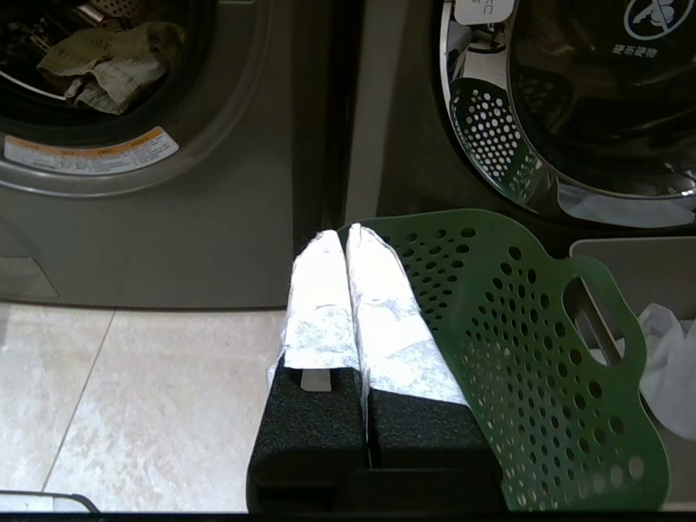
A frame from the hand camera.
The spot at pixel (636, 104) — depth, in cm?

54.4

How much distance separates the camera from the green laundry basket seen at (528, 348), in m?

0.626

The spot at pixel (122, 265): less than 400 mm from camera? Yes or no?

No

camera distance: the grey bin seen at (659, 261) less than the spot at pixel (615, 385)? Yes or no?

No

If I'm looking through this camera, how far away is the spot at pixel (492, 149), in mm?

557

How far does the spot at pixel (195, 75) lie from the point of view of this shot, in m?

0.545

